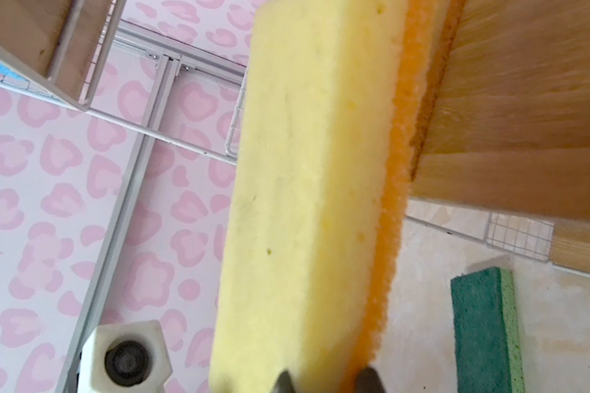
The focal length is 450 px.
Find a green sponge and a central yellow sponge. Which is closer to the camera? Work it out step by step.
Green sponge: at (486, 325), depth ≈ 44.2 cm
Central yellow sponge: at (340, 46), depth ≈ 8.3 cm
Comparison: 8.3 < 44.2
Closer to the camera: central yellow sponge
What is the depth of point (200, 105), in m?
0.852
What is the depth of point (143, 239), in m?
0.762
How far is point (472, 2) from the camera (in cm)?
18.5
